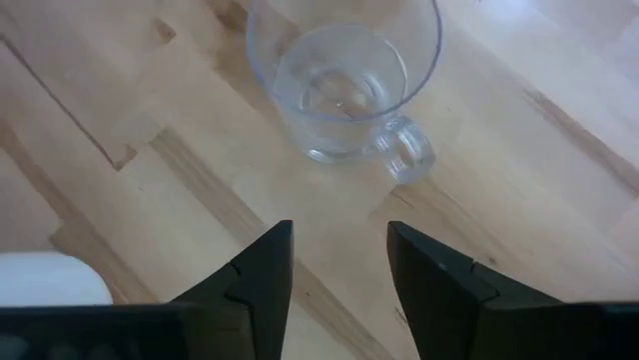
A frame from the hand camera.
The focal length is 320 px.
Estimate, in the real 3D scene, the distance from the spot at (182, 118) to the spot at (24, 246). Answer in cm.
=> 12.2 cm.
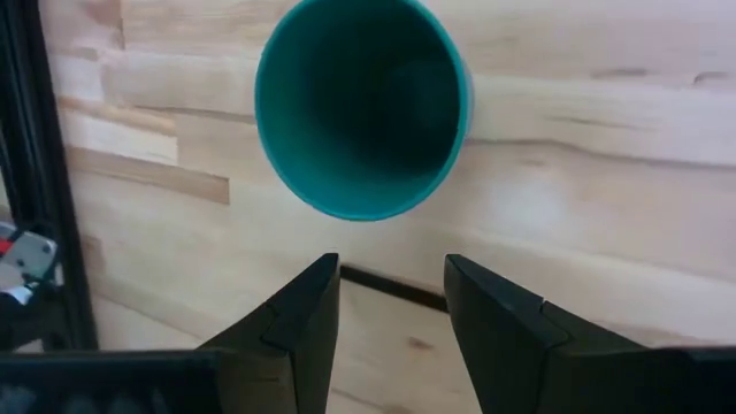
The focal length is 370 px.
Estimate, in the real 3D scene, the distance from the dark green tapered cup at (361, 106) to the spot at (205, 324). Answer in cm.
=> 26.2 cm.
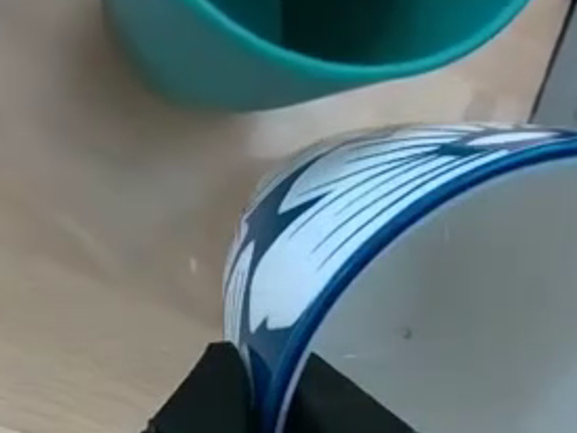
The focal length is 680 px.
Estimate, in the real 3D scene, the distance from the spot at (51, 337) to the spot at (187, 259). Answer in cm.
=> 5.4 cm.
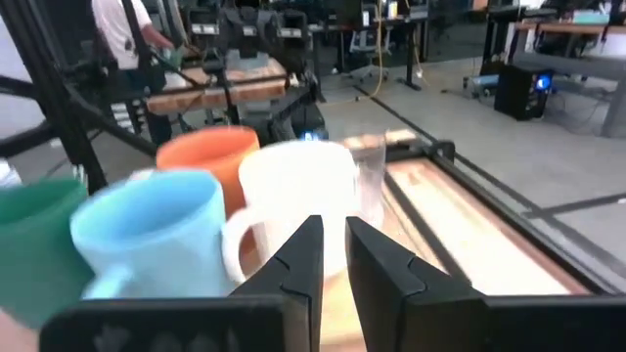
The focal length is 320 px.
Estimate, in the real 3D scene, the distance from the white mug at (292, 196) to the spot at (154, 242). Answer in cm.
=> 8.8 cm.
